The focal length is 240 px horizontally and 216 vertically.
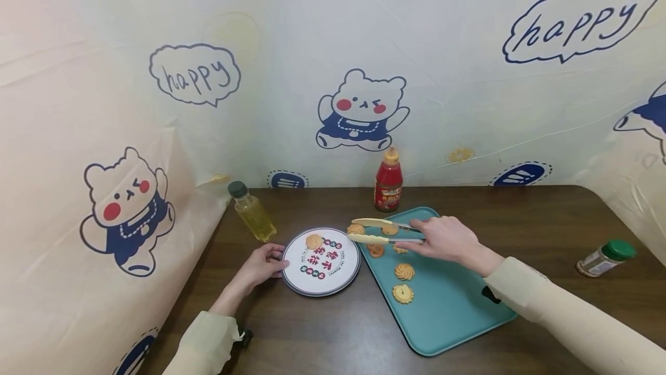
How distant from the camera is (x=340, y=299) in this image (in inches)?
19.54

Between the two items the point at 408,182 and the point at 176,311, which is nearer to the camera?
the point at 176,311

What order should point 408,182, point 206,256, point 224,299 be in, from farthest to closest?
point 408,182
point 206,256
point 224,299

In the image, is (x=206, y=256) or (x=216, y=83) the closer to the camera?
(x=216, y=83)

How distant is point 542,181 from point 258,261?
2.463ft

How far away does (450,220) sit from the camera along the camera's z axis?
456 millimetres

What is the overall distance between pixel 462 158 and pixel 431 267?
0.300 metres

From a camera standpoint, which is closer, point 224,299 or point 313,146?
point 224,299

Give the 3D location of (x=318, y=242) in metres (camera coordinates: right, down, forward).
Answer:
(-0.057, 0.148, 0.587)

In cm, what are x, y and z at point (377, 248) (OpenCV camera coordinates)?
(8.0, 15.7, 56.3)

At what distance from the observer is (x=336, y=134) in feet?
1.808

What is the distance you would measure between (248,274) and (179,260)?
6.09 inches

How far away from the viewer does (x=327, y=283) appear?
1.685 feet

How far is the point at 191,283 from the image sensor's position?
1.773 ft

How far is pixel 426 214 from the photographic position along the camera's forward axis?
2.005 ft

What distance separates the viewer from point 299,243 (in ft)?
1.937

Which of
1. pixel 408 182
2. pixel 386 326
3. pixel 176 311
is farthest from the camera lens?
pixel 408 182

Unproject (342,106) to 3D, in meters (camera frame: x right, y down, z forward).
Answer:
(0.002, -0.181, 0.492)

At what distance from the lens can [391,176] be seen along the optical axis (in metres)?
0.569

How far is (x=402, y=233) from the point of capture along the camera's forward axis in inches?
23.01

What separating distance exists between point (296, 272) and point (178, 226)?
27.6 centimetres

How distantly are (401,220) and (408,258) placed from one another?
0.336 ft

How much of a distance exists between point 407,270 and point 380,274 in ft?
0.186
